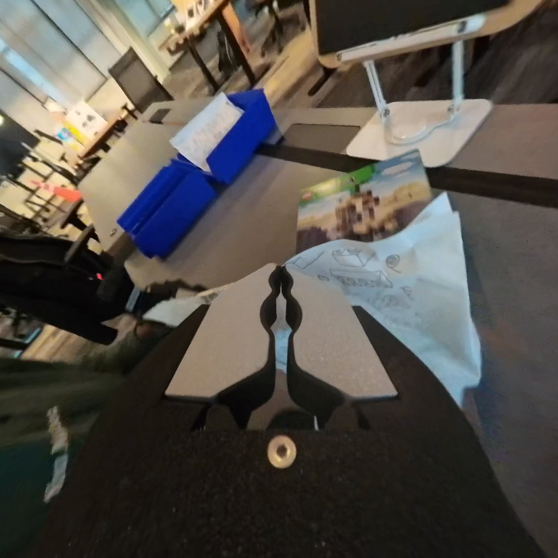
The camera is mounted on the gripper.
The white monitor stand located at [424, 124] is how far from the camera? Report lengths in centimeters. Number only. 47
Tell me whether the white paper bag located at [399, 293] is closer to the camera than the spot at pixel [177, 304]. yes
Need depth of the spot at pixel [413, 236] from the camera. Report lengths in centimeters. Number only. 28
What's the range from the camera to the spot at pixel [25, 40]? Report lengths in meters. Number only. 4.89
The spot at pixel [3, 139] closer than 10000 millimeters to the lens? yes
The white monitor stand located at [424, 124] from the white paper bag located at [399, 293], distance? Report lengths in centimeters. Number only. 41
